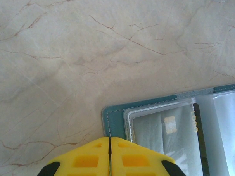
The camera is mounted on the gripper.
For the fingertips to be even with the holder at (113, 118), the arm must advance 0.010 m.
